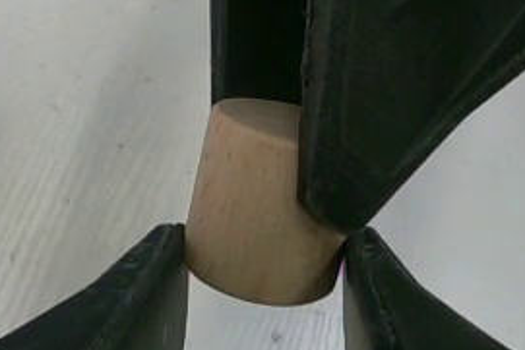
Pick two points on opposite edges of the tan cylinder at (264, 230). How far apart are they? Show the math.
Actual size ≈ 3.7 cm
Endpoints: (253, 300), (286, 105)
Size in pixels = √((286 - 253)² + (300 - 105)²) = 198 px
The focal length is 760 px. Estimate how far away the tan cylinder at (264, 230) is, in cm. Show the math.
Depth = focal length · actual size / size in pixels = 760 · 3.7 / 198 = 14.2 cm
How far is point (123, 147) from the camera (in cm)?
32.7
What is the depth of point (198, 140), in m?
0.338
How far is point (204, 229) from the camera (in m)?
0.141
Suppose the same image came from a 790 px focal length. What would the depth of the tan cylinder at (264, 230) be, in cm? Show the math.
Depth = focal length · actual size / size in pixels = 790 · 3.7 / 198 = 14.8 cm
